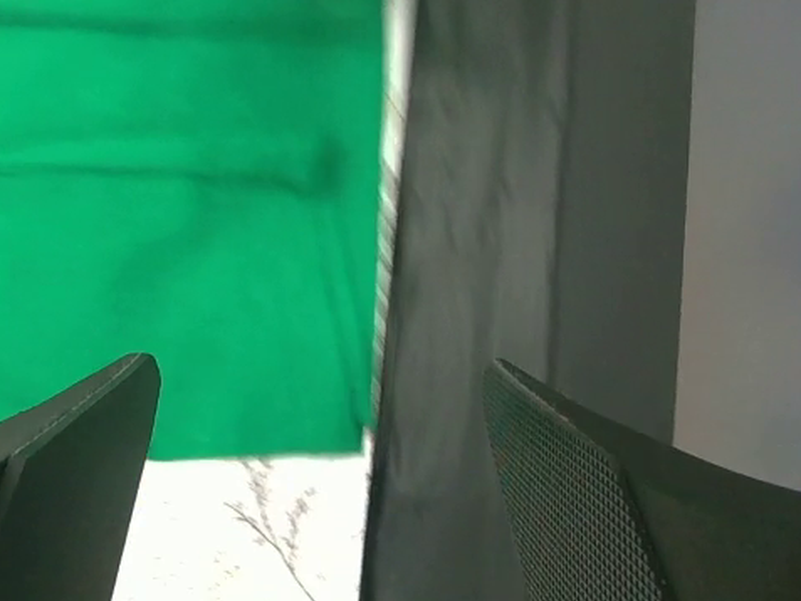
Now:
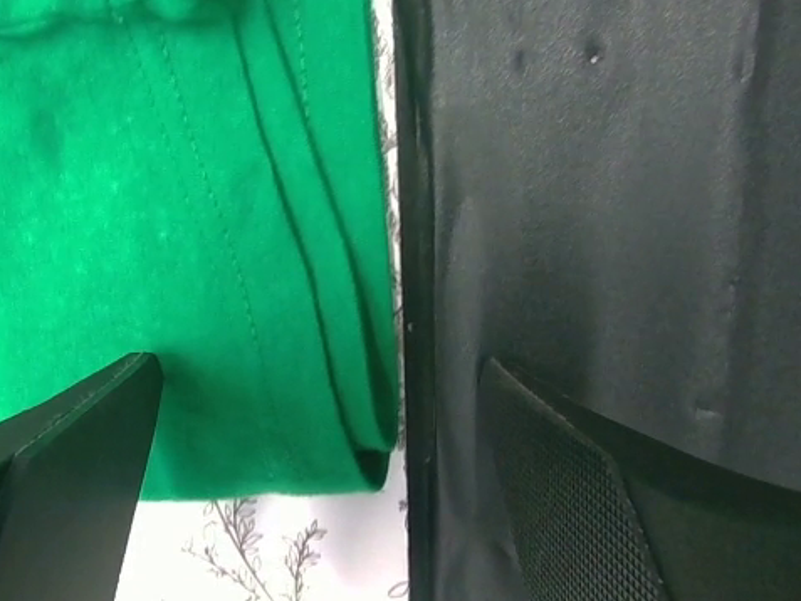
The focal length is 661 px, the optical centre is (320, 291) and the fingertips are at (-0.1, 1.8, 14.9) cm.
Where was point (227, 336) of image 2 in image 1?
[284, 356]
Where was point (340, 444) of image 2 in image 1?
[346, 422]
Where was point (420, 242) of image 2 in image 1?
[395, 321]
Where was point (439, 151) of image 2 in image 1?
[408, 273]
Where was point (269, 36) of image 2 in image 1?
[333, 205]
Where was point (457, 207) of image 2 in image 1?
[416, 304]
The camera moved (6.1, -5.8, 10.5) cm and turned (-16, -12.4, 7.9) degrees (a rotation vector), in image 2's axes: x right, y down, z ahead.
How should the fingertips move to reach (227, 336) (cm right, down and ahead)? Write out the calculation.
In image 1: (284, 356)
Lens distortion: small
Corrected for the turn = (284, 356) rotated by (16, 12.4, -7.9) degrees = (425, 164)
Parallax in x = 425 - 227 = 198 px
Pixels from centre = 425 - 320 = 105 px
Depth = (focal length · move right - pixels from centre · move ahead) / parallax = (661 · 6.1 - 105 · 10.5) / 198 = (4032.1 - 1102.5) / 198 = 2929.6 / 198 = 14.8 cm
Right of the camera = (x - centre x) · depth / focal length = (227 - 320) · 14.8 / 661 = -2.1 cm
Down from the camera = (y - centre y) · depth / focal length = (336 - 291) · 14.8 / 661 = 1.0 cm
Offset = (right, down, depth) - fingertips = (-2.1, 1.0, 14.8) - (-0.1, 1.8, 14.9) = (-2.0, -0.8, -0.1) cm
Would closing now pinch that exact spot? maybe
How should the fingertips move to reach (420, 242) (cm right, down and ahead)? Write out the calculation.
In image 1: (395, 321)
Lens distortion: small
Corrected for the turn = (395, 321) rotated by (16, 12.4, -7.9) degrees = (541, 108)
Parallax in y = 108 - 242 = -134 px
Pixels from centre = 108 - 291 = -183 px
Depth = (focal length · move down - pixels from centre · move ahead) / parallax = (661 · (-5.8) - (-183) · 10.5) / (-134) = (-3833.8 - (-1921.5)) / (-134) = -1912.3 / (-134) = 14.3 cm
Right of the camera = (x - centre x) · depth / focal length = (420 - 320) · 14.3 / 661 = 2.2 cm
Down from the camera = (y - centre y) · depth / focal length = (242 - 291) · 14.3 / 661 = -1.1 cm
Offset = (right, down, depth) - fingertips = (2.2, -1.1, 14.3) - (-0.1, 1.8, 14.9) = (2.3, -2.9, -0.6) cm
Would closing now pinch that exact spot? no
